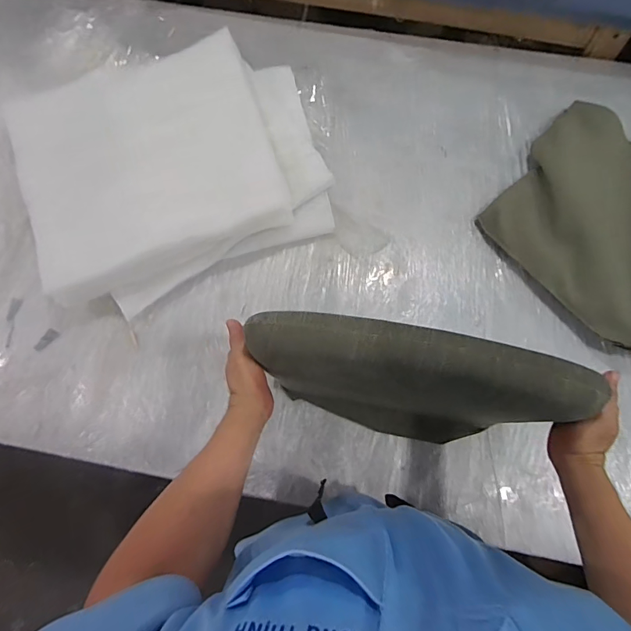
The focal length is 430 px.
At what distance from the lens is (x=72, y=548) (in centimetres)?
138.3

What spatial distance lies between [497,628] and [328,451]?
23.10 inches

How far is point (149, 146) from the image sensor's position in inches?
35.22

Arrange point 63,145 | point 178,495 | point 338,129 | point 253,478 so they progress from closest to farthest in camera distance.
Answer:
1. point 178,495
2. point 253,478
3. point 63,145
4. point 338,129

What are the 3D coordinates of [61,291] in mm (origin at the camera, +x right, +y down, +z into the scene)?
(-515, -50, 877)

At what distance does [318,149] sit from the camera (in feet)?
3.19

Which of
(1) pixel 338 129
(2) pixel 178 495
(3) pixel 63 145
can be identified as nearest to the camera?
(2) pixel 178 495

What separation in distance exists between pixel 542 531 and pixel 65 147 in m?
1.19

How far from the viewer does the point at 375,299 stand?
0.90 m

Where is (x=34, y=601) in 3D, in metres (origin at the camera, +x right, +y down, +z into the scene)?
(-0.861, 0.877, 1.326)

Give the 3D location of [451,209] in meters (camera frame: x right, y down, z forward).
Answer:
(0.310, -0.243, 0.968)

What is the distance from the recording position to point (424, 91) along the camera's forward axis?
1.05m

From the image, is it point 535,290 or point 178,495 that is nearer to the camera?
point 178,495

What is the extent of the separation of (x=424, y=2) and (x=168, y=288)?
97.4cm

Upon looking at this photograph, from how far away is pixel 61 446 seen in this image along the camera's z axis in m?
0.84

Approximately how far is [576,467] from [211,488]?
42.6 cm

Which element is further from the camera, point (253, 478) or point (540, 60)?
point (540, 60)

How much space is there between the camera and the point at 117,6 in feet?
3.90

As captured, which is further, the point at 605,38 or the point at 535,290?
the point at 605,38

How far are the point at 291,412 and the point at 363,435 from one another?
14.7 centimetres

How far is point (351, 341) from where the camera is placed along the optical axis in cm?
46.9

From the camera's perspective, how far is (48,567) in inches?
53.58

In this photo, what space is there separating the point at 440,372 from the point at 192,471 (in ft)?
0.96
